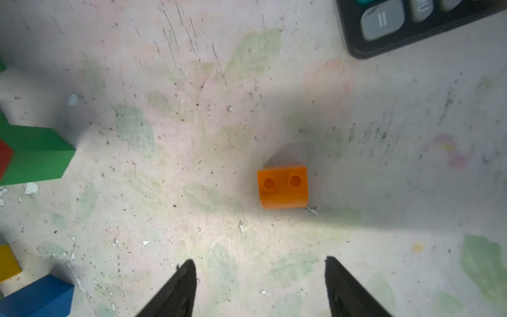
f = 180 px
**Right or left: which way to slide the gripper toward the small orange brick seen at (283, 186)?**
right

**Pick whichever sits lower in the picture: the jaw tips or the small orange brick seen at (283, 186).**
the jaw tips

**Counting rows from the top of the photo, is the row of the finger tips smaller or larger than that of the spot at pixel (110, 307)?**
smaller

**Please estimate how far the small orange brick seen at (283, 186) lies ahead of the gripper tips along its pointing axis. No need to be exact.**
3 centimeters

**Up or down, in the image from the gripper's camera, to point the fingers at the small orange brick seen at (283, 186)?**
up

